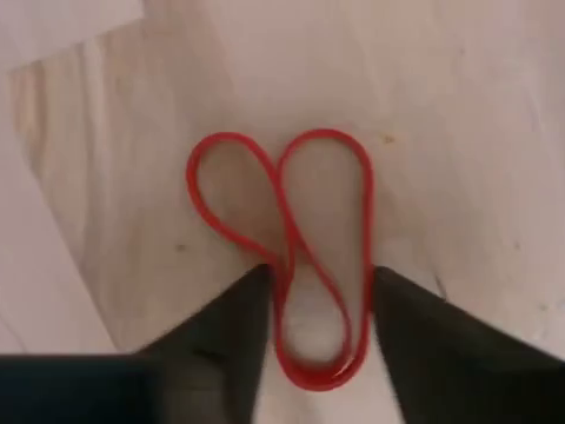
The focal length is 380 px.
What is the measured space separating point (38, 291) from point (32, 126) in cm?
4.5

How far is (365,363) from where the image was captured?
0.349 feet

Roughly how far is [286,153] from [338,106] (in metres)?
0.02

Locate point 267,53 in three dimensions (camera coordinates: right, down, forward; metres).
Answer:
(-0.004, -0.039, 0.095)

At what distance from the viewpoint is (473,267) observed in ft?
0.33

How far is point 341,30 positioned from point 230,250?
63mm

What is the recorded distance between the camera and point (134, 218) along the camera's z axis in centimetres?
10.3

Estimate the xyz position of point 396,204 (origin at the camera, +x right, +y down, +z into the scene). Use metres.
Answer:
(0.030, -0.002, 0.099)

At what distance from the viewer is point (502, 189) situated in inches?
3.83

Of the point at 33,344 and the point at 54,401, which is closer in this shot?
the point at 54,401

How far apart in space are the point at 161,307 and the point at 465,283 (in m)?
0.08

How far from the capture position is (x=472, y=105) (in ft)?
0.31

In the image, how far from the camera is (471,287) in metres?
0.10

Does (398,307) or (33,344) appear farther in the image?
(33,344)

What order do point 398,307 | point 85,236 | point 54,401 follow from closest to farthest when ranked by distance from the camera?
point 54,401
point 398,307
point 85,236

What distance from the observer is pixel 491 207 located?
0.322 feet

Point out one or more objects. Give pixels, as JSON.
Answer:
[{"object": "red rubber band", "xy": [285, 254]}]

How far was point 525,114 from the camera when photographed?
0.09m
